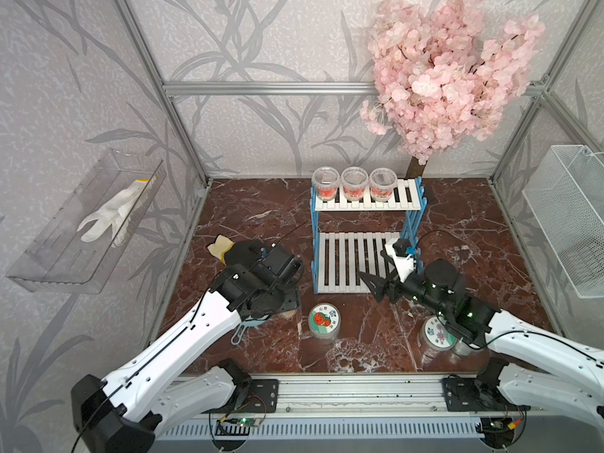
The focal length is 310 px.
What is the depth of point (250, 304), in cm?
49.6
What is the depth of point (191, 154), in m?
1.136
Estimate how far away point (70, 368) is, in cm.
66.1
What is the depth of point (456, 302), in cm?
57.4
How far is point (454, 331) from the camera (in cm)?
58.5
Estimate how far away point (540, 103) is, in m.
0.975
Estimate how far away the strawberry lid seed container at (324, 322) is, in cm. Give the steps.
True size: about 9.8 cm
Edge pixels: (324, 302), (324, 341)
Apparent size = 341 - 302 = 39 px
Distance from the camera = focal length * true size / apparent size = 310 * 9.8 / 39 = 77.9 cm
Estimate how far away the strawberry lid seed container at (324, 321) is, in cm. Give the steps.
True size: about 8.7 cm
Edge pixels: (307, 321), (341, 321)
Apparent size = 341 - 307 = 34 px
Distance from the camera = focal length * true size / apparent size = 310 * 8.7 / 34 = 79.3 cm
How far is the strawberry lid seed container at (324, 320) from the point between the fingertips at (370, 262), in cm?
19.9
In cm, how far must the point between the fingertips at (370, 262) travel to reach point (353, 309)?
22.5
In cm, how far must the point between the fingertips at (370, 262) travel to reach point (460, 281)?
23.6
